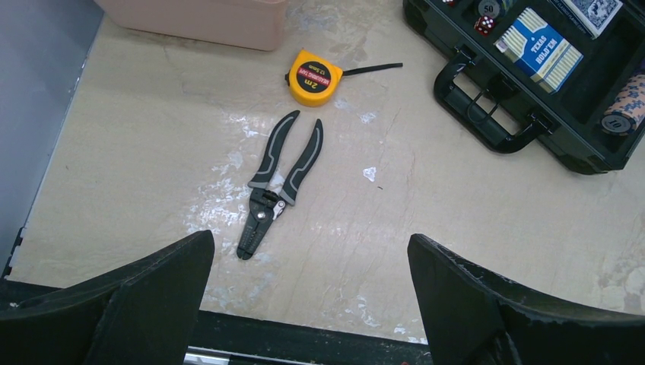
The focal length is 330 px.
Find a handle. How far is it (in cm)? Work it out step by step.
Position in the image: (303, 165)
Opposite edges: (285, 201), (322, 124)
Size in pixels = √((322 − 285)² + (201 − 124)²) = 85 px
Physical size ≈ 9.8 cm
Distance = focal length × physical size / size in pixels = 330 × 9.8 / 85 = 38.0 cm
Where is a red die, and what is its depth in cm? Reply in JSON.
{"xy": [484, 24], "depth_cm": 39.6}
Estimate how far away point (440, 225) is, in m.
0.393
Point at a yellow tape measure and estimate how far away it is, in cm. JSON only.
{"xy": [314, 76], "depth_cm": 38.0}
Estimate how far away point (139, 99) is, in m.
0.366
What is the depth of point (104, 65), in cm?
36.7
